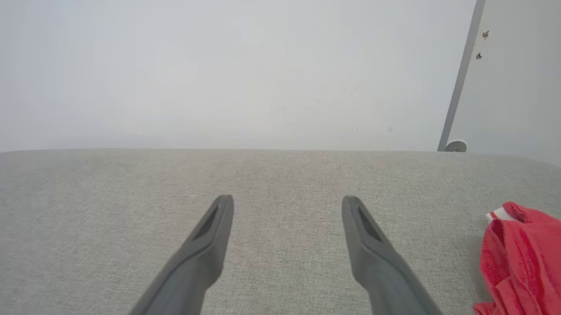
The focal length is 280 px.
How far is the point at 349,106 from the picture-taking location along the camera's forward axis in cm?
54.0

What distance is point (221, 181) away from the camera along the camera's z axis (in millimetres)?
351

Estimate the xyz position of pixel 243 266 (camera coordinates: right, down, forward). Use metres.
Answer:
(-0.033, 0.097, 0.243)

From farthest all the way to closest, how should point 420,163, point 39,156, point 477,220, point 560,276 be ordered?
1. point 39,156
2. point 420,163
3. point 477,220
4. point 560,276

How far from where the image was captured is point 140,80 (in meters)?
0.561

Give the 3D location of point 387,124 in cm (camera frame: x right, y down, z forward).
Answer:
(21.7, -6.7, 54.8)

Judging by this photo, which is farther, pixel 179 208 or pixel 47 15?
pixel 47 15

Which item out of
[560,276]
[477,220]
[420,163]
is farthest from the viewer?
[420,163]

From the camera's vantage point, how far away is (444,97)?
1.653 feet

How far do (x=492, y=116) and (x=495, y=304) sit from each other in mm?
461

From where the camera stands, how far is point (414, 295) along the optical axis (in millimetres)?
64

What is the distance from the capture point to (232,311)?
213 mm

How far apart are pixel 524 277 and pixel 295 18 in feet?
1.503

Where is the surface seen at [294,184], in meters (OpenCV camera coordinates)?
(0.017, 0.033, 0.334)

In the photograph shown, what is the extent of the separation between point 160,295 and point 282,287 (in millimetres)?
178

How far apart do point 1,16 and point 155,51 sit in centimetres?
32.2

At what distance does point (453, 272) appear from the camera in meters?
0.220

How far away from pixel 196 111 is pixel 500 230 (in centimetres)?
53.9

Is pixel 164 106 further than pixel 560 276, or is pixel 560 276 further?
pixel 164 106

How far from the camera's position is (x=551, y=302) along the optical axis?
15.8 centimetres

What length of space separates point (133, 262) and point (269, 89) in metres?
0.387

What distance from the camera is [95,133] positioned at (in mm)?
640

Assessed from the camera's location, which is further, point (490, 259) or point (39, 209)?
point (39, 209)
